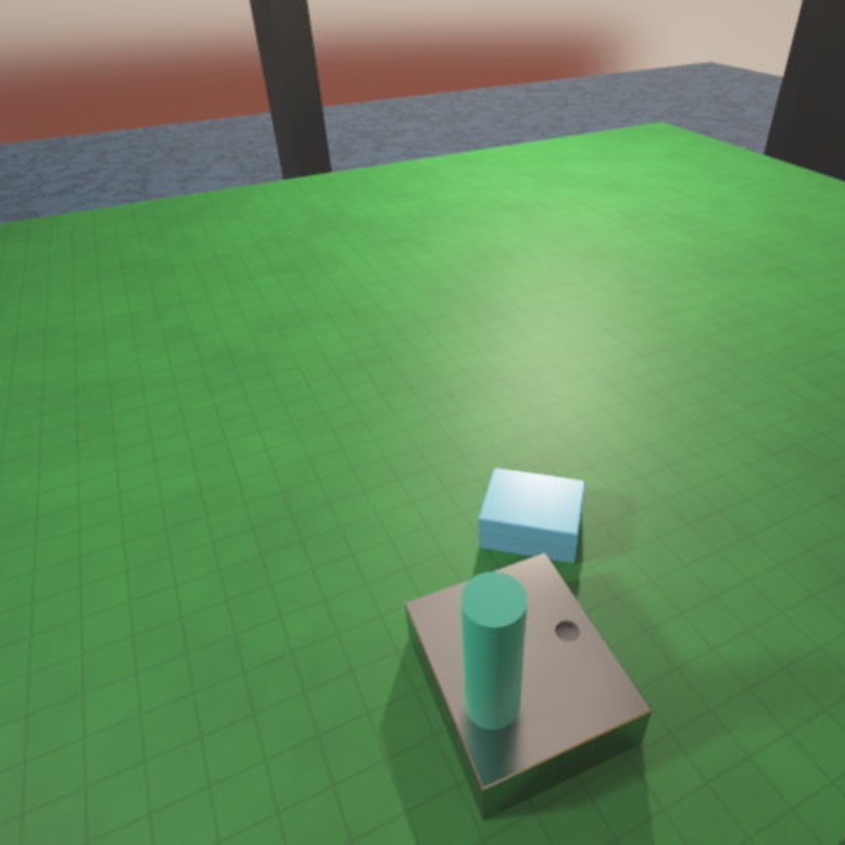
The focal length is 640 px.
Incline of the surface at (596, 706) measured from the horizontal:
0°
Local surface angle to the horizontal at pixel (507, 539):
90°
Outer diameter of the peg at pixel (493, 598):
0.02 m
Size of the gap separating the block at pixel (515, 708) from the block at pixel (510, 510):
0.02 m
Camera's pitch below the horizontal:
38°
